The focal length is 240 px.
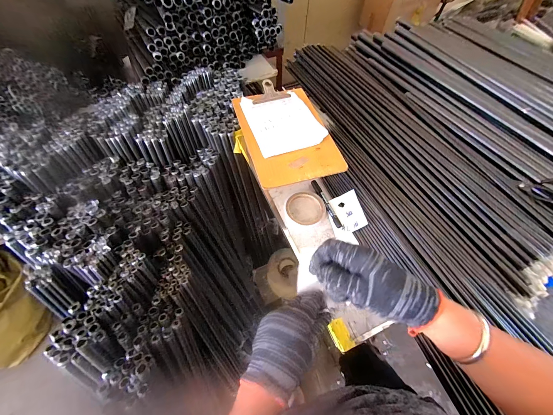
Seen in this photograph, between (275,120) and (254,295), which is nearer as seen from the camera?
(275,120)

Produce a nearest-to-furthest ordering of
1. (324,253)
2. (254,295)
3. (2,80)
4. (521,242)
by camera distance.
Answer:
(324,253), (521,242), (2,80), (254,295)

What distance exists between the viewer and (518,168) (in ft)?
2.010

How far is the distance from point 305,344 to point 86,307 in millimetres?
480

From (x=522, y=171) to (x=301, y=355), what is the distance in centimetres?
72.2

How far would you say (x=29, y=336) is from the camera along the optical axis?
1088mm

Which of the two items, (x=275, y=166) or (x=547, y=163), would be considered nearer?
(x=275, y=166)

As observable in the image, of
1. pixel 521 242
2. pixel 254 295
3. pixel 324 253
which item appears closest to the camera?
pixel 324 253

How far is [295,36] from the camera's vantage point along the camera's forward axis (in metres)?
1.884

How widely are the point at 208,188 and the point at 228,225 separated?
17.0cm

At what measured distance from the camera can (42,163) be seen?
2.042 ft

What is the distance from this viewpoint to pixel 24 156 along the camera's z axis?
2.019 feet

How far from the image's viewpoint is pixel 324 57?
857 mm

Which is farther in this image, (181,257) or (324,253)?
(181,257)

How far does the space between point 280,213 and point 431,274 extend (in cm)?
34.1

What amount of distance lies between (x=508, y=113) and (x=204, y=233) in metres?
0.931

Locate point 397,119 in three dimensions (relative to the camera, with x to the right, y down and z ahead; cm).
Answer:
(35.3, -25.6, 70.5)

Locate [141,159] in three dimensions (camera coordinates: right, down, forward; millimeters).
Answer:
(-398, -141, 713)

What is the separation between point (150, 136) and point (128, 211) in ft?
0.717

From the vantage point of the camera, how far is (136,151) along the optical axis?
2.305 ft

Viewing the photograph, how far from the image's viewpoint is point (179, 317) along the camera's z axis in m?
0.527

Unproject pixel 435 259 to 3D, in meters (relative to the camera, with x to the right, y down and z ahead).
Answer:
(0.332, 0.109, 0.502)

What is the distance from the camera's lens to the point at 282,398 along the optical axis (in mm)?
265
